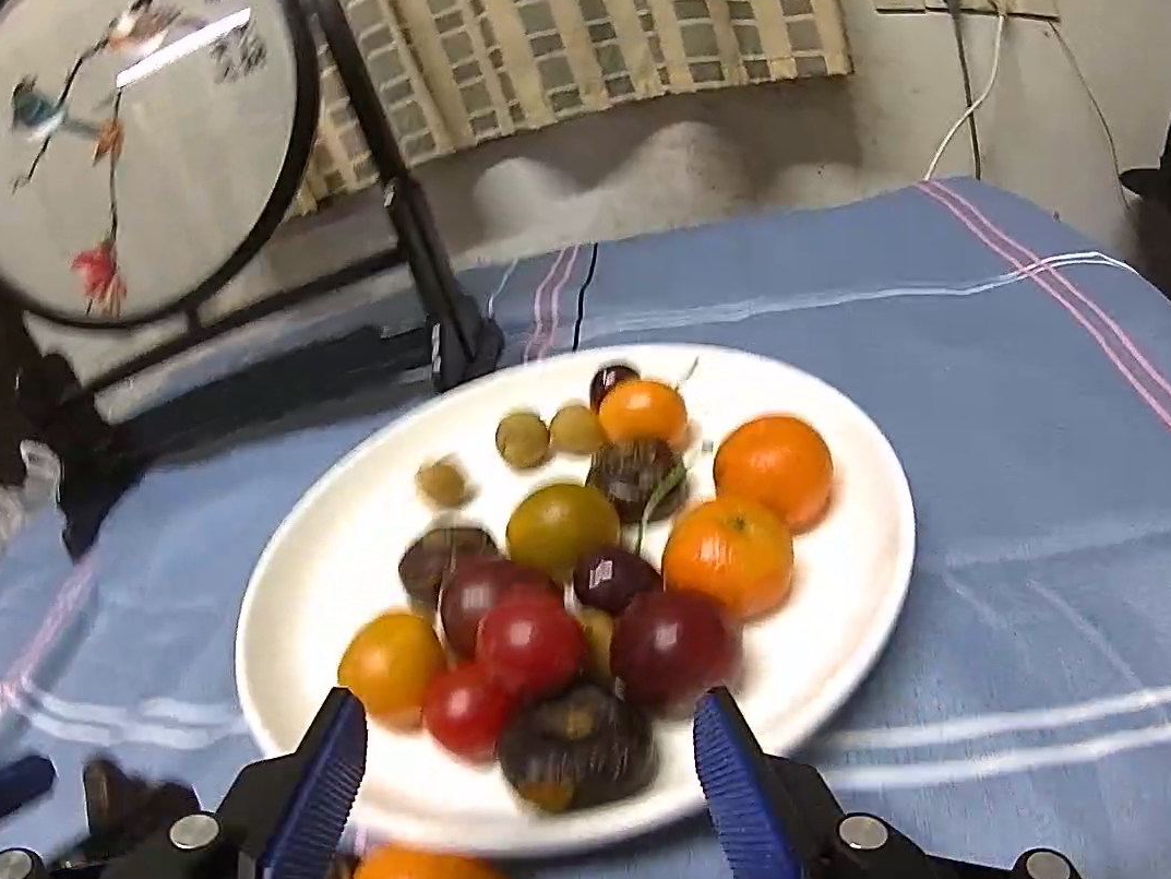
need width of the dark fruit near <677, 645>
4 cm
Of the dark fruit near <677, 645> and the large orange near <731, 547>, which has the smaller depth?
The dark fruit
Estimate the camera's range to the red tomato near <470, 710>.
19 cm
